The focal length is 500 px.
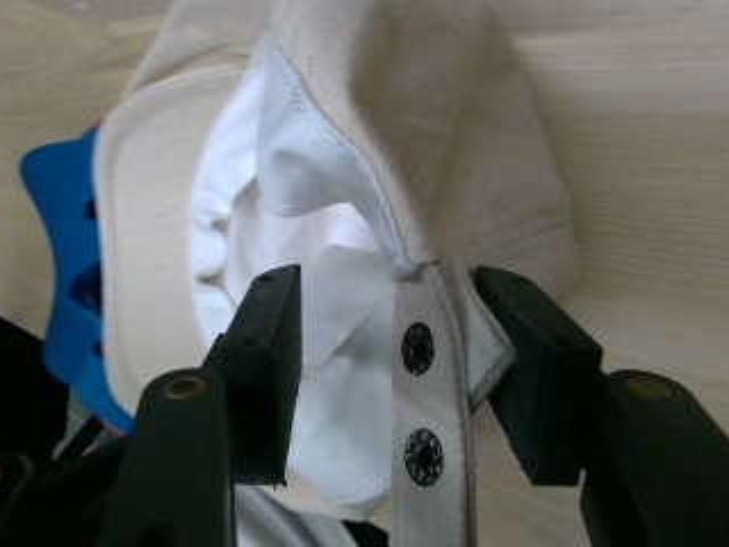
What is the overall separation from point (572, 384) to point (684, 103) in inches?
5.18

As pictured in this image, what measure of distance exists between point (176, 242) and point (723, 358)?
0.242 meters

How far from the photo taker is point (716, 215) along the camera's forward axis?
0.157m

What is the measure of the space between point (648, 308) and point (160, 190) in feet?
0.750

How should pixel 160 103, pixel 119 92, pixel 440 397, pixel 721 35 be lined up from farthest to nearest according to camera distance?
pixel 119 92
pixel 160 103
pixel 721 35
pixel 440 397

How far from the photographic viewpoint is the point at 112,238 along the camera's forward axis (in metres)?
0.273

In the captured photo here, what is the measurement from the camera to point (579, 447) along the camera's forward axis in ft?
0.246

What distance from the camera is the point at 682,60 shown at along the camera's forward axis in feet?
0.518

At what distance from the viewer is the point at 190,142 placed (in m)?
0.244

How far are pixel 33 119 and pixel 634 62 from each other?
1.414 ft

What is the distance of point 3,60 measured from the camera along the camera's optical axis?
41.4cm

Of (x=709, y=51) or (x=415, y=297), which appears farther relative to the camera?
(x=709, y=51)

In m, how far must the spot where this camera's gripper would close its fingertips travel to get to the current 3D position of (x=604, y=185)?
0.105

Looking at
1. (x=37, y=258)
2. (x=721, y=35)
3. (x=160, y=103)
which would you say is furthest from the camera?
(x=37, y=258)

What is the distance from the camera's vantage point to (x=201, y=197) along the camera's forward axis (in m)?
0.242

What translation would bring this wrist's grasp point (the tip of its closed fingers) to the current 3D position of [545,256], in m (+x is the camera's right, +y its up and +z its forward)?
(0.053, 0.012, 0.047)

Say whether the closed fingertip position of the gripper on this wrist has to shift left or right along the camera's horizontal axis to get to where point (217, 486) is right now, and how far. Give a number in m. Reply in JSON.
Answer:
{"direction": "left", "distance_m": 0.020}

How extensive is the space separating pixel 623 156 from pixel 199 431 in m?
0.164

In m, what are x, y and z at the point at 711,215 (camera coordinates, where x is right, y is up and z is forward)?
(0.108, 0.018, 0.157)

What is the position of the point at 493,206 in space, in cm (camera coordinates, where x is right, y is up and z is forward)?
(3.4, 1.8, 13.2)

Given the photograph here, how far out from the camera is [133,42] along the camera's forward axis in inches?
12.27

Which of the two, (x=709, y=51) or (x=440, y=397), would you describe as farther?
(x=709, y=51)

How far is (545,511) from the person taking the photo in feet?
0.628

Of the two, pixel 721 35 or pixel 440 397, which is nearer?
pixel 440 397

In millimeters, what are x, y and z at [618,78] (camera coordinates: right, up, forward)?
(85, 65, 168)

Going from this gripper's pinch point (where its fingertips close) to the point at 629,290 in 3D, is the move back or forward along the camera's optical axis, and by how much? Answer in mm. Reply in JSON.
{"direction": "forward", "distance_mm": 59}

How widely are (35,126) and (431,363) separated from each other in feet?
1.456
